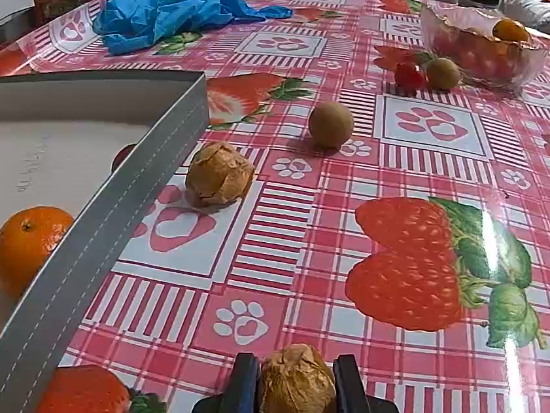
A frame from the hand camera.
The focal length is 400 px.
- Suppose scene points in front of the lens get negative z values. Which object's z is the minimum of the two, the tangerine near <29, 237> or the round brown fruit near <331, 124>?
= the round brown fruit
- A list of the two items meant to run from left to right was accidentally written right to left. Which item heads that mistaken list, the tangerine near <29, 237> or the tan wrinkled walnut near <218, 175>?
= the tan wrinkled walnut
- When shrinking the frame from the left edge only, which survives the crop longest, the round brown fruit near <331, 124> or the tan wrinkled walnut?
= the round brown fruit
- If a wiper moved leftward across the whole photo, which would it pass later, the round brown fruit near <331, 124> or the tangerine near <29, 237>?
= the tangerine
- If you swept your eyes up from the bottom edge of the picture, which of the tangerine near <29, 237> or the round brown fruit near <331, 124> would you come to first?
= the tangerine
